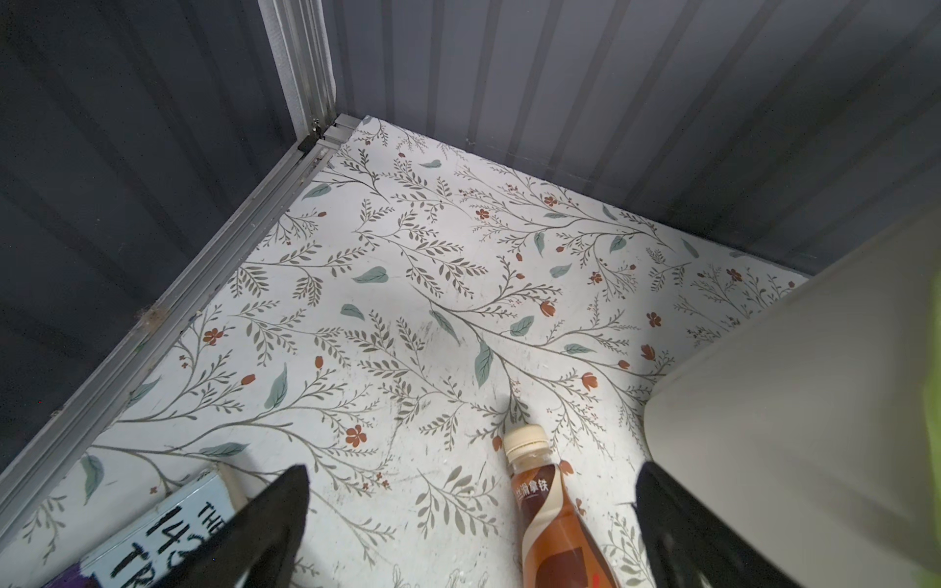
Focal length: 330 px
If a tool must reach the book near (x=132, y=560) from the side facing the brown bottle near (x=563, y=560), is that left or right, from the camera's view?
Right
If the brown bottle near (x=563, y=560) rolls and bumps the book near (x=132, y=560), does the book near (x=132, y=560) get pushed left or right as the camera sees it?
Left
